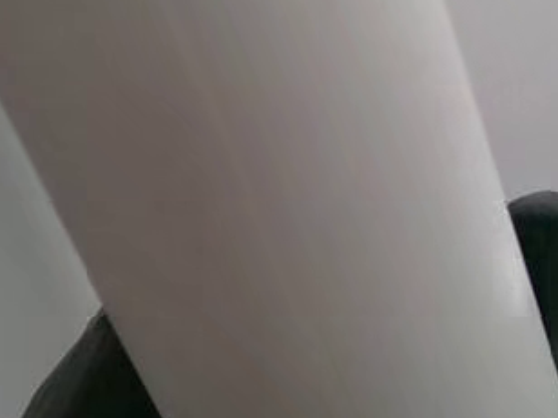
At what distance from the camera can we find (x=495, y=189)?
0.063 m

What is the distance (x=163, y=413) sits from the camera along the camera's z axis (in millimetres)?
64

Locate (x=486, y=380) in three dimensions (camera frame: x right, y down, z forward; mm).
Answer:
(16, 14, 58)

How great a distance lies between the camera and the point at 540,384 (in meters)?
0.062

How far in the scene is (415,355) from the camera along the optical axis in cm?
5.6

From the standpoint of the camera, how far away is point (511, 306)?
61 mm

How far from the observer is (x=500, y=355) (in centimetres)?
5.9

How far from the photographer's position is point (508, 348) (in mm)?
60

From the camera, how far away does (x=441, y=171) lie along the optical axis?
58 mm

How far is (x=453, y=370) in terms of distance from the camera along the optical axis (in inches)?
2.25
